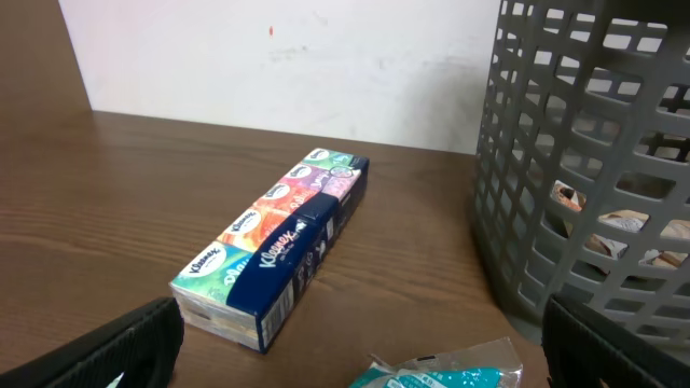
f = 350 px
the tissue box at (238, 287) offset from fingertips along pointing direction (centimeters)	12
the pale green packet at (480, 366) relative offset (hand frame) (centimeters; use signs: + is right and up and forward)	[7, -9, 5]
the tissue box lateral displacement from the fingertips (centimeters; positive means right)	-8
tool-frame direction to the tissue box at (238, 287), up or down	down
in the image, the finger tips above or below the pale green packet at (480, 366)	above
